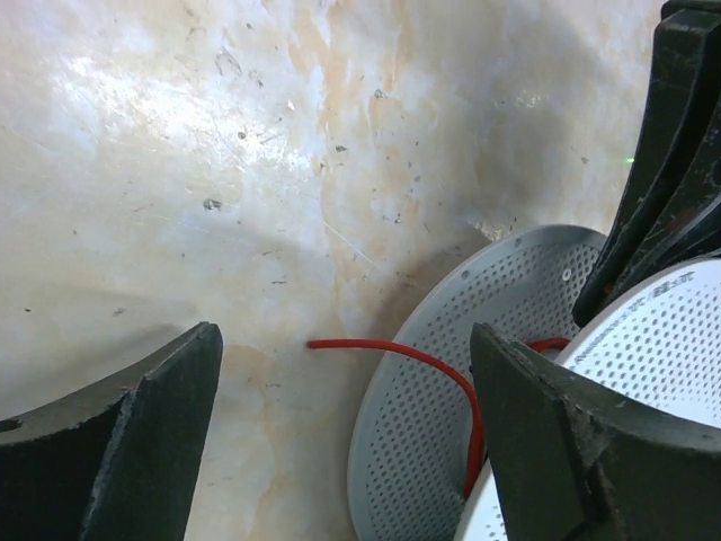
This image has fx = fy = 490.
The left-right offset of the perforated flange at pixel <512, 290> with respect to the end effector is 7 cm to the right.
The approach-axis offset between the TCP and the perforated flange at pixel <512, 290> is 5 cm.
